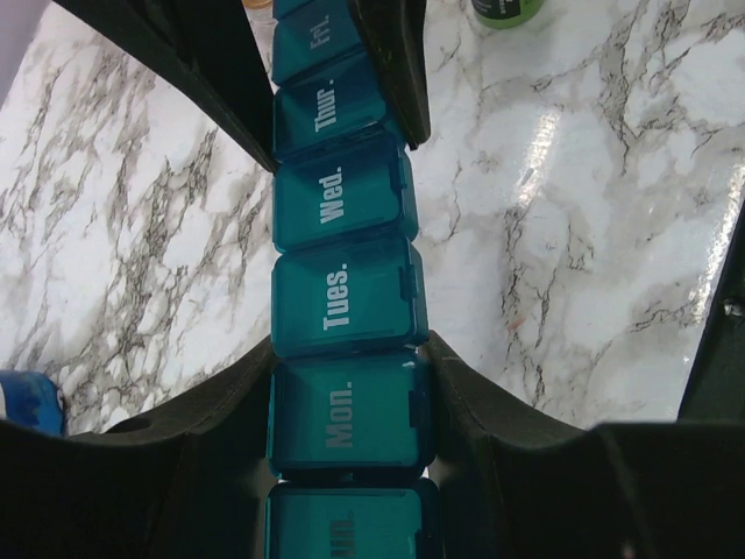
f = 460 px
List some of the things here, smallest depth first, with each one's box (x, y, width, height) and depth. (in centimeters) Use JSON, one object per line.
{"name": "blue plastic container", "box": [264, 479, 178, 80], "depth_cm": 9.7}
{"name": "blue plastic container", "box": [268, 351, 166, 129], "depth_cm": 10.2}
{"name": "blue plastic container", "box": [271, 236, 157, 122], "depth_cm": 11.0}
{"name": "blue plastic container", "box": [272, 134, 146, 119], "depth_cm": 11.9}
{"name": "blue plastic container", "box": [274, 52, 130, 111], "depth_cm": 12.8}
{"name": "blue plastic container", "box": [272, 0, 90, 86], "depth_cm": 13.9}

